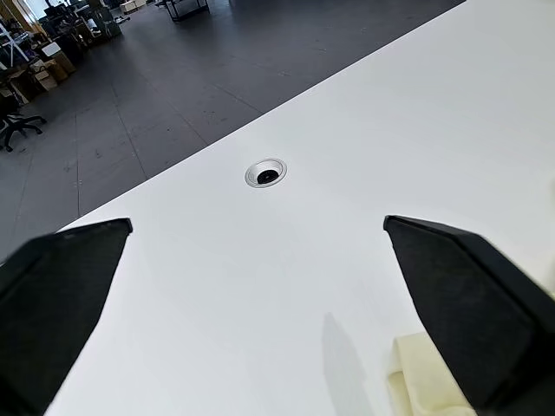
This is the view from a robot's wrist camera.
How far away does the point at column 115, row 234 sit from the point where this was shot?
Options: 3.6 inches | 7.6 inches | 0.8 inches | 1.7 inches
3.6 inches
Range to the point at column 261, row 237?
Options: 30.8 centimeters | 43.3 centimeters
30.8 centimeters
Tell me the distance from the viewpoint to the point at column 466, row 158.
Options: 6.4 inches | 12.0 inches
12.0 inches
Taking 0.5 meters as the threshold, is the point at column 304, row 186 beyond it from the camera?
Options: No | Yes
No
